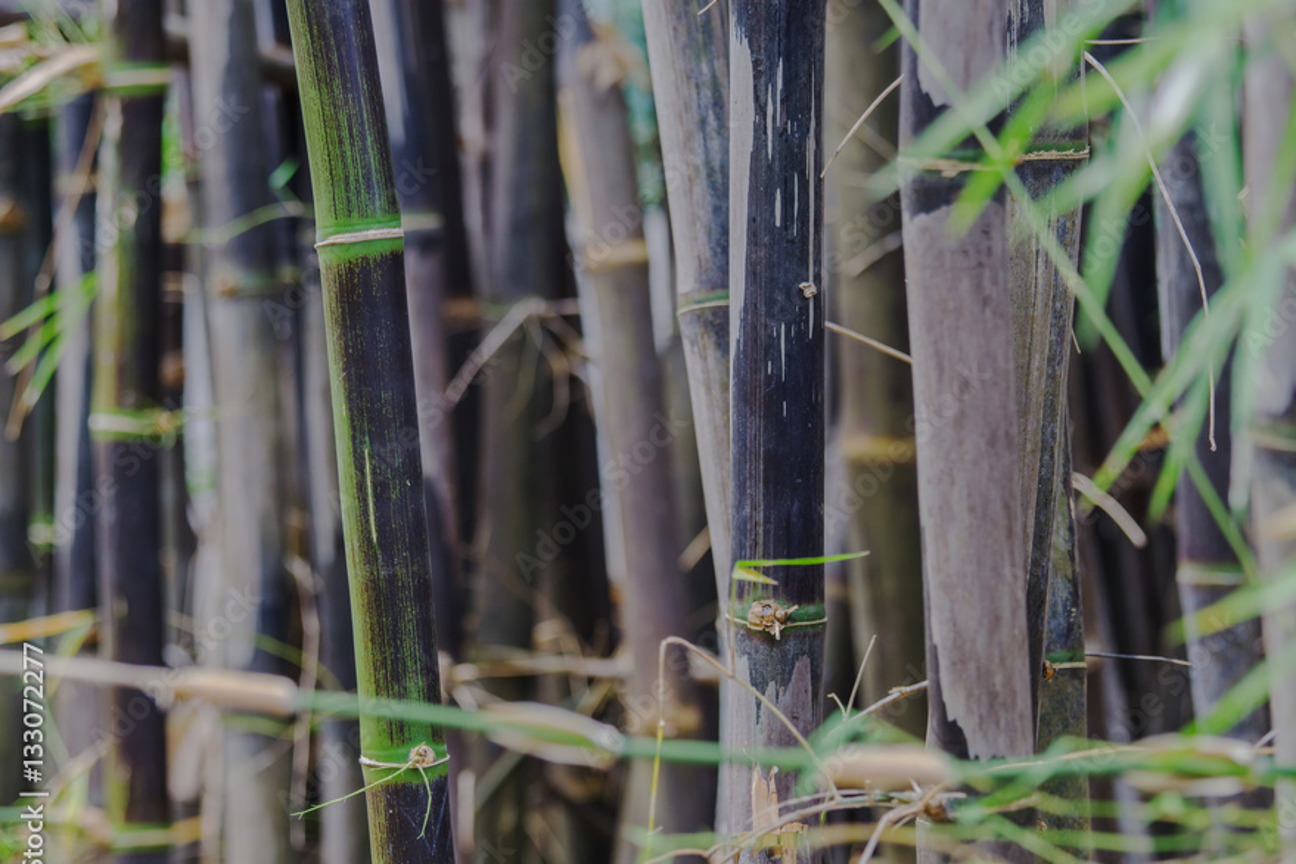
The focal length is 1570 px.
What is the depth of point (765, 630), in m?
0.732
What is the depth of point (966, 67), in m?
0.663
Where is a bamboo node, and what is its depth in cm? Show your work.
Position in the image: (773, 618)
Endpoints: (727, 615), (827, 619)
Size in the image = √((827 - 727)² + (619 - 615)²) = 100 px
Actual size ≈ 4.7 cm
Depth = focal length · actual size / size in the image = 1570 · 4.7 / 100 = 73.8 cm
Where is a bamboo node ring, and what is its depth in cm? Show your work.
Position in the image: (360, 236)
Endpoints: (313, 244), (403, 230)
Size in the image = √((403 - 313)² + (244 - 230)²) = 91 px
Actual size ≈ 4.5 cm
Depth = focal length · actual size / size in the image = 1570 · 4.5 / 91 = 77.6 cm
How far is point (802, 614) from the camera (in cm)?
73.7
